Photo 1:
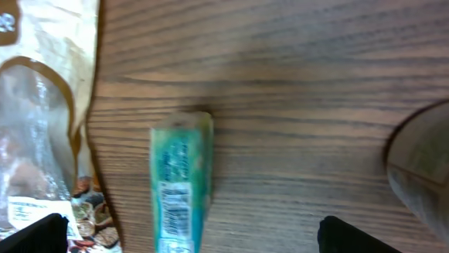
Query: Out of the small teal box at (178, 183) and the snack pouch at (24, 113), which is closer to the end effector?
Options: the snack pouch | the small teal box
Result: the small teal box
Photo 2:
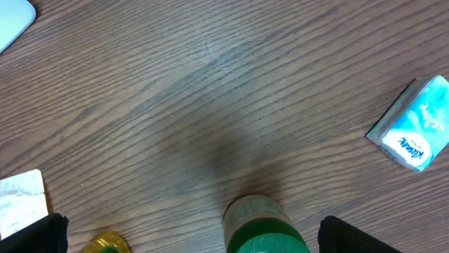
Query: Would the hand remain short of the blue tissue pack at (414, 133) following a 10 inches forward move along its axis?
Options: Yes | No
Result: No
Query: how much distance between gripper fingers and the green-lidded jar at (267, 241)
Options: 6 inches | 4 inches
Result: 4 inches
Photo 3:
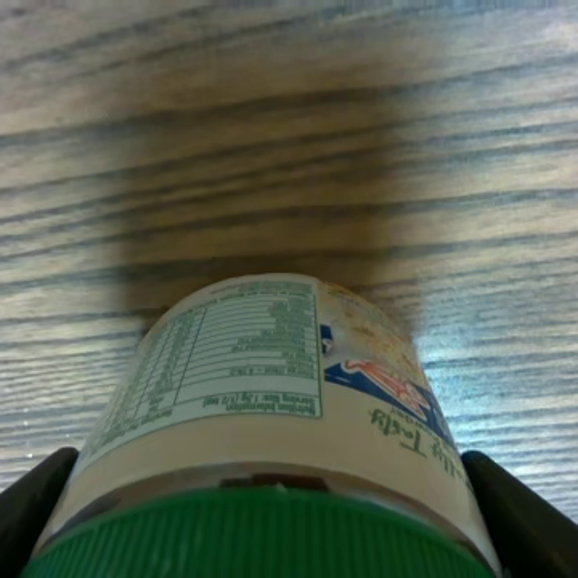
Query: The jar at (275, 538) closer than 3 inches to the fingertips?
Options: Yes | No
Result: Yes
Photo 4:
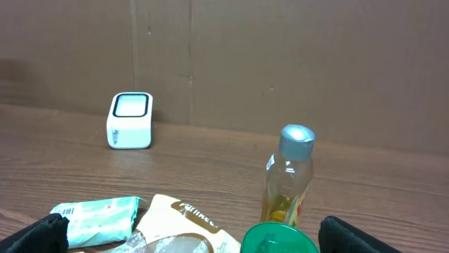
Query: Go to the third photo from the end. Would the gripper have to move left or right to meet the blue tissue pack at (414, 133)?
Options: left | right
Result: right
